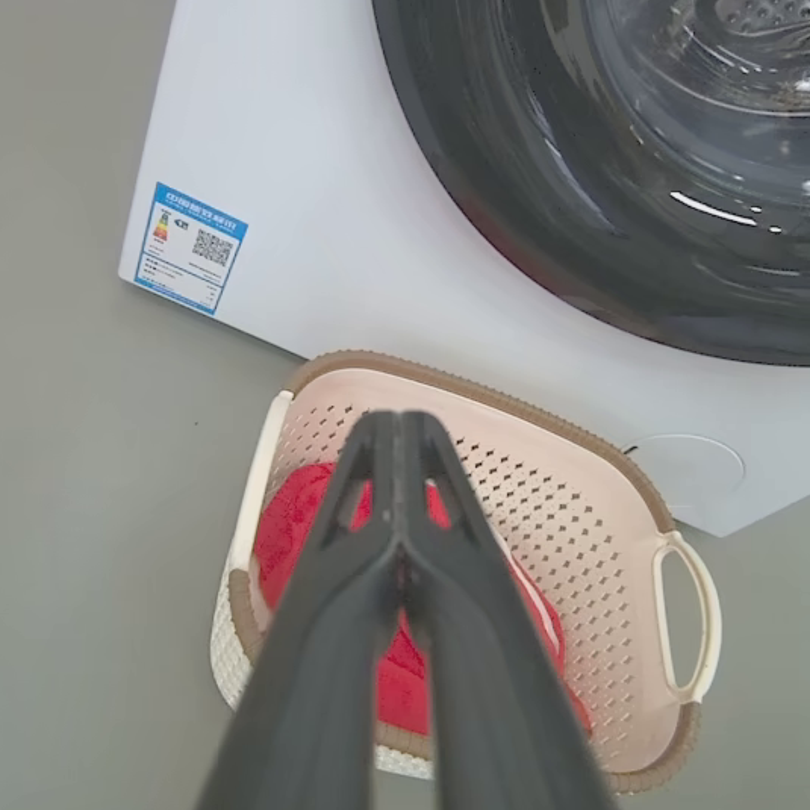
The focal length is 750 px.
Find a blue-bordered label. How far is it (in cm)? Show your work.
Pixel: (193, 233)
Edge pixels: (145, 233), (232, 267)
Size in the image = √((232 − 145)² + (267 − 233)²) = 93 px
Real size ≈ 7.1 cm
Distance = focal length × real size ÷ size in the image = 750 × 7.1 ÷ 93 = 57.3 cm
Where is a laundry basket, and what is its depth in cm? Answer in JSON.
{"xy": [570, 498], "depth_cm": 55.4}
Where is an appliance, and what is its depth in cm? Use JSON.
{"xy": [710, 115], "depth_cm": 42.1}
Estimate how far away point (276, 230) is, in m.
0.54
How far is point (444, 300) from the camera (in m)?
0.55
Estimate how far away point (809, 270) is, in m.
0.44
